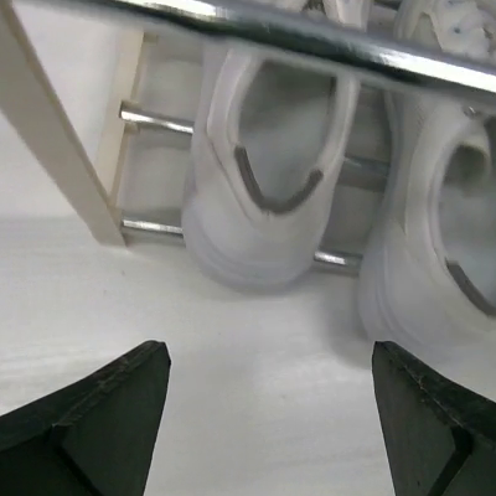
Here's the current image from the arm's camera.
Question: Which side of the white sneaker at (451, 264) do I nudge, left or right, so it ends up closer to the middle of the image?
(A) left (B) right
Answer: B

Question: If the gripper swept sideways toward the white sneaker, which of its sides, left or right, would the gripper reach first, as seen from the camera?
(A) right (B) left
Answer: B

